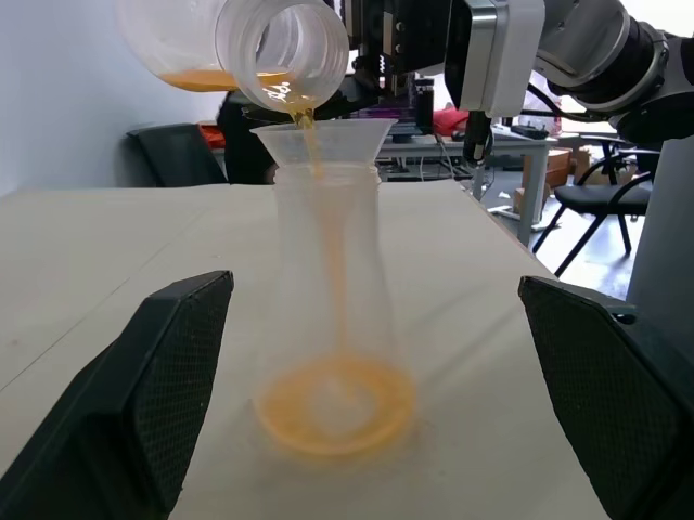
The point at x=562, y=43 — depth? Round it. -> Measured from the camera, the point at x=562, y=43 is 10 inches away.
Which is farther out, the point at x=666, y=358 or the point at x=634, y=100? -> Between the point at x=666, y=358 and the point at x=634, y=100, the object deeper in the scene is the point at x=634, y=100.
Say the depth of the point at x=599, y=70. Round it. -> The distance from the camera to the point at x=599, y=70 comes out to 11 inches.
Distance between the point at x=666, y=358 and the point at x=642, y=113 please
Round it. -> Going straight from the point at x=666, y=358 to the point at x=642, y=113 covers 12 inches.
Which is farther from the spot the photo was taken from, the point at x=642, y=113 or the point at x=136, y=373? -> Out of the point at x=642, y=113 and the point at x=136, y=373, the one further from the camera is the point at x=642, y=113.
